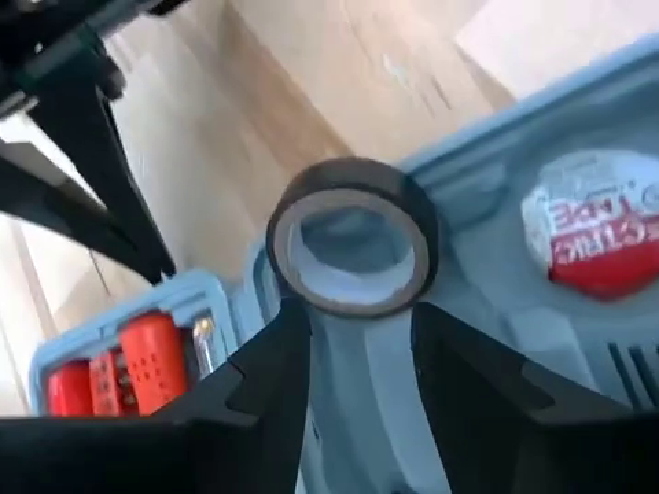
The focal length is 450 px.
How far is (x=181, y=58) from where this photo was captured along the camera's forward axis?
0.197 meters

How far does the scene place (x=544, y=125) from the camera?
11.0 cm

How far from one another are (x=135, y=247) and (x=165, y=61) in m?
0.095

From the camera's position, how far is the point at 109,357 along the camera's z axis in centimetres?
16.5

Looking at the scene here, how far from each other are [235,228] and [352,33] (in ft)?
0.268

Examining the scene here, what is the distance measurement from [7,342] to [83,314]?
0.260 ft

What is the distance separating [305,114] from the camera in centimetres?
15.9

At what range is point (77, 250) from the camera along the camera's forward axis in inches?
8.75

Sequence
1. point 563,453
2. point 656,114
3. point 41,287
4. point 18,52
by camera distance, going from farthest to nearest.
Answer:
point 41,287, point 18,52, point 656,114, point 563,453

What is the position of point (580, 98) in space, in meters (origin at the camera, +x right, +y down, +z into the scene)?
(0.060, -0.035, 0.106)

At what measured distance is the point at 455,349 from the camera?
80 millimetres

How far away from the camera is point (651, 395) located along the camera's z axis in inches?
4.00

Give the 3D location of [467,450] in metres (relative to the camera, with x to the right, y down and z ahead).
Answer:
(0.024, 0.035, 0.076)

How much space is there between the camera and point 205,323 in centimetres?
14.7

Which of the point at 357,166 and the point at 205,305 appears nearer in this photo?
the point at 357,166

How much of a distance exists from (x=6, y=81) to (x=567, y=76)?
155mm

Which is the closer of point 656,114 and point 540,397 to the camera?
point 540,397
